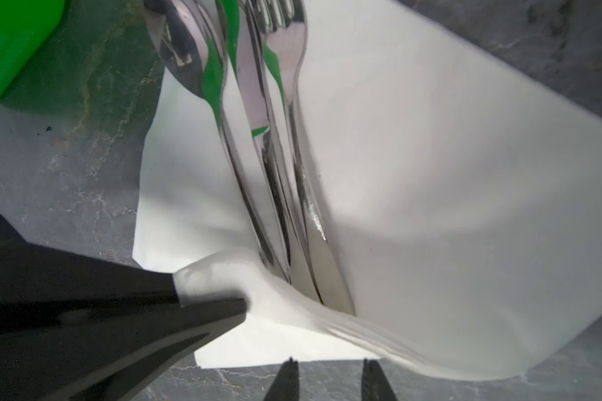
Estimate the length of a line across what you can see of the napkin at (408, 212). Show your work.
Real size: about 14.0 cm
Opposite edges: (324, 359), (497, 60)
Apparent size = sqrt((497 - 324)^2 + (359 - 60)^2) = 345 px
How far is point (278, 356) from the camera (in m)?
0.172
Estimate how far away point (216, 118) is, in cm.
14.7
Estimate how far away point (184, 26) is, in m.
0.128
